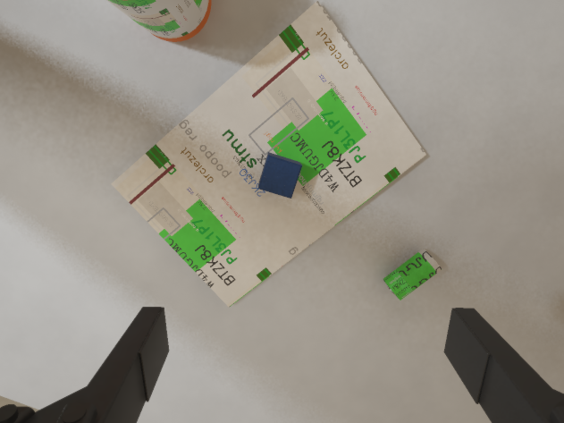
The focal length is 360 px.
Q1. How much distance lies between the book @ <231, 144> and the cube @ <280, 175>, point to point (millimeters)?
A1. It's about 58 mm.

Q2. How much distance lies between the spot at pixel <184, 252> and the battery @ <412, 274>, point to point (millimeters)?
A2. It's about 220 mm.

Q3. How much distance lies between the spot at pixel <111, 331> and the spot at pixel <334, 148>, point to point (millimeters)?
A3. It's about 296 mm.

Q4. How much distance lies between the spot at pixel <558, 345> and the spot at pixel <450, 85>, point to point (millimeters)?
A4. It's about 310 mm.

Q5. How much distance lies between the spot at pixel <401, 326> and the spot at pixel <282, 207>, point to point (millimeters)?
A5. It's about 186 mm.

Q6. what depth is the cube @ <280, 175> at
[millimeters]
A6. Estimated at 305 mm.

